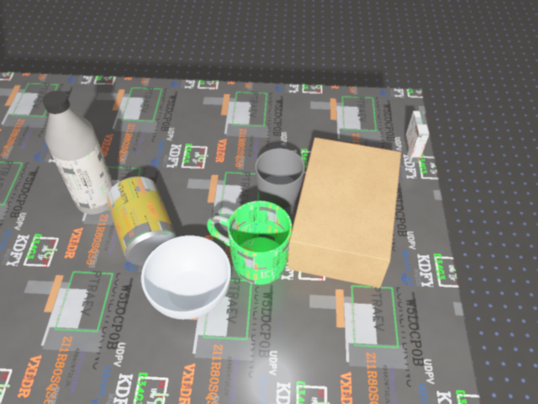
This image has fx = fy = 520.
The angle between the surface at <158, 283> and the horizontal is 46 deg.
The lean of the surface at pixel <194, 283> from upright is 90 deg.
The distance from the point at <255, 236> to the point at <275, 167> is 12.4 centimeters.
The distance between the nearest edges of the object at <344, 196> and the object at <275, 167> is 0.5 centimeters.
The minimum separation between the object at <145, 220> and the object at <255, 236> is 4.4 centimeters.
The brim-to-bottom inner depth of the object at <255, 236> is 8.2 centimeters.
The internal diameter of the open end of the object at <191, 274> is 10.9 centimeters.
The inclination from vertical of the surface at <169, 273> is 51 deg.
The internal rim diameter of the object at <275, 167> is 7.0 centimeters.
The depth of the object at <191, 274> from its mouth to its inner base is 4.6 centimeters.
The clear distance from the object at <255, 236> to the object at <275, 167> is 4.9 centimeters.
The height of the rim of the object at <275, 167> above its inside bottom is 5.4 centimeters.
